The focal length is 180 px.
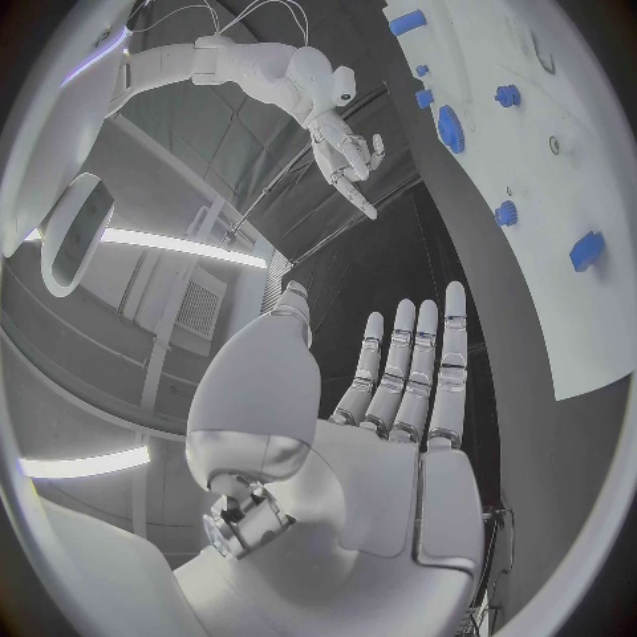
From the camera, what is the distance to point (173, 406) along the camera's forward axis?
167.3 cm

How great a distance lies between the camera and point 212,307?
81.96 inches

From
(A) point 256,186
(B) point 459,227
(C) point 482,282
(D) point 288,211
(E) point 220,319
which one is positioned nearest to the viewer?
(C) point 482,282

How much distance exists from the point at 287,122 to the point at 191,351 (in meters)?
2.13

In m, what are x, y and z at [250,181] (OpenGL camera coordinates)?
(-0.471, 0.718, -1.010)

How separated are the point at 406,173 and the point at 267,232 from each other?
1.10 meters

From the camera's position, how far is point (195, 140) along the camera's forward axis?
0.74m

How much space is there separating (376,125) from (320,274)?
0.80m

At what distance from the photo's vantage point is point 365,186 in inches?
40.29

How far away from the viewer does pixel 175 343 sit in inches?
67.40

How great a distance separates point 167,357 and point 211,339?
23.45 inches

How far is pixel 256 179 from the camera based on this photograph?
100.4 centimetres

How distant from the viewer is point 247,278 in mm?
2462

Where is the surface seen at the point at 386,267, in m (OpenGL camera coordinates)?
(0.321, 0.196, -0.840)

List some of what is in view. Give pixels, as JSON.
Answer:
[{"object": "gear", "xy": [453, 129]}]

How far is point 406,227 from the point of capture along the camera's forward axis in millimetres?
799

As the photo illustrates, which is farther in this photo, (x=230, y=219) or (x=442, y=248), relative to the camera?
(x=230, y=219)

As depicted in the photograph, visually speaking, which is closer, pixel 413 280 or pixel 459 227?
pixel 459 227
